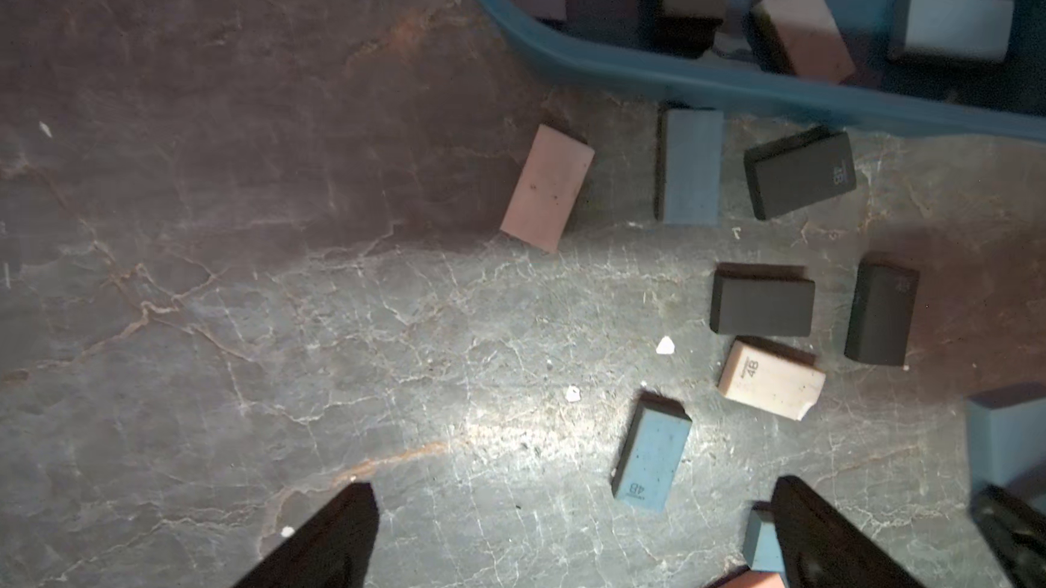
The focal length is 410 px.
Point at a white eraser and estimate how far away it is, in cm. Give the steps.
Location: (770, 378)
Opposite edges: (725, 366), (817, 400)
Span in the image = √((817 − 725)² + (400 − 366)²) = 98 px
True span ≈ 4.7 cm
Distance = focal length × true span ÷ span in the image = 410 × 4.7 ÷ 98 = 19.7 cm
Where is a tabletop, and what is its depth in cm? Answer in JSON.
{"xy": [250, 317], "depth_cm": 17.3}
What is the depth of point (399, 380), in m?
0.182
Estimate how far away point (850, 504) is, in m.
0.212
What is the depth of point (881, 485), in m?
0.212
